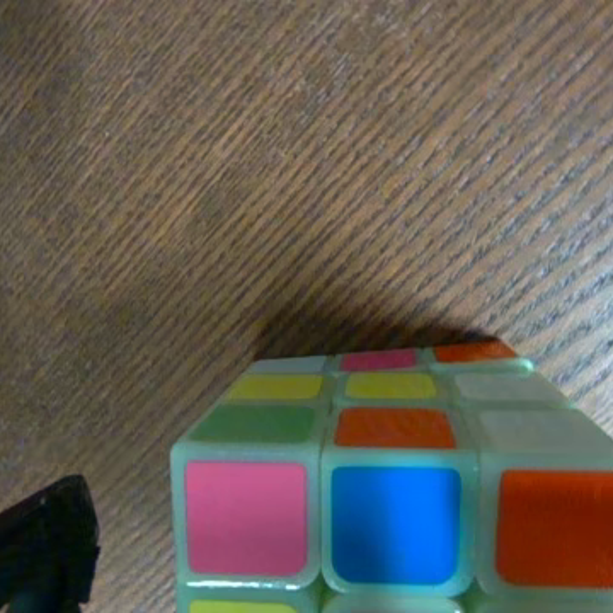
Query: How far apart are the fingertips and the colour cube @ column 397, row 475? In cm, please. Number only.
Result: 3.4
